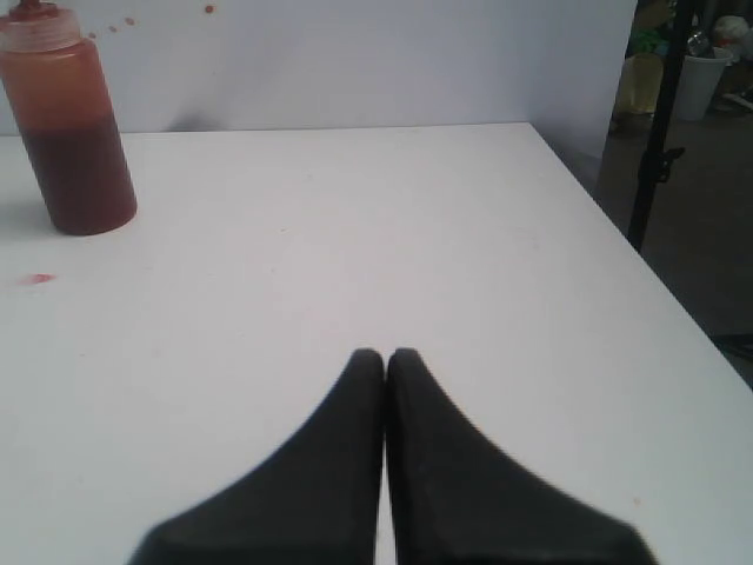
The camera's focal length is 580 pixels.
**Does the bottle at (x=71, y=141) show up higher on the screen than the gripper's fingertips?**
Yes.

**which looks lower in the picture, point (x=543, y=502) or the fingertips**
Point (x=543, y=502) is lower in the picture.

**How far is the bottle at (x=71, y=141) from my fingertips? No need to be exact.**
The bottle at (x=71, y=141) is 43 cm away.

